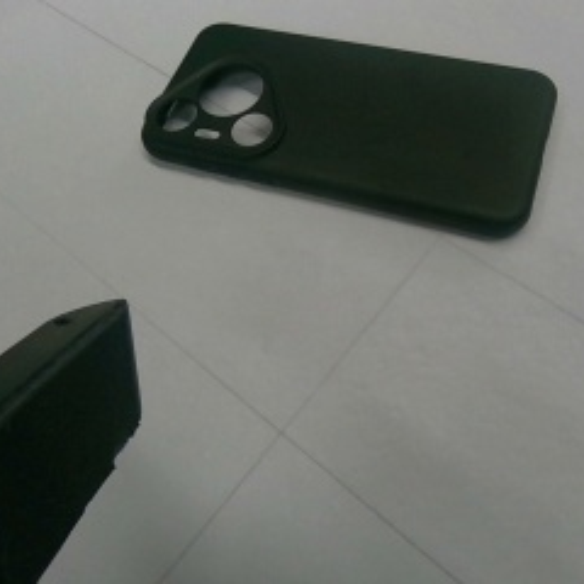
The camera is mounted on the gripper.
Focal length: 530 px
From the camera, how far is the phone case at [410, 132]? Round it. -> 21 cm.
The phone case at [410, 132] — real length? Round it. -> 16 cm.
